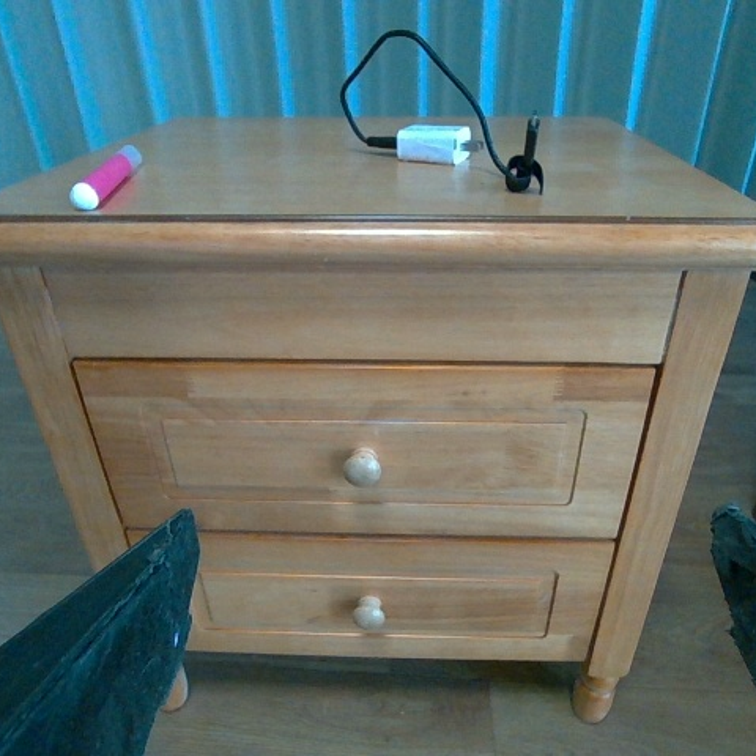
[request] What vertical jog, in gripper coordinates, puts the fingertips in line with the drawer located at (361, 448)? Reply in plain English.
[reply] Shift 17.8 cm down.
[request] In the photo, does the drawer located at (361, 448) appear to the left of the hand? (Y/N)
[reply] Y.
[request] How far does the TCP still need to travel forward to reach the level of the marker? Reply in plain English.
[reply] 32.0 cm forward.
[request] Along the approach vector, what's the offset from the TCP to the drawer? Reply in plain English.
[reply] 26.9 cm in the pointing direction.
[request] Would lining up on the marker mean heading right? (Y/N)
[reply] N.
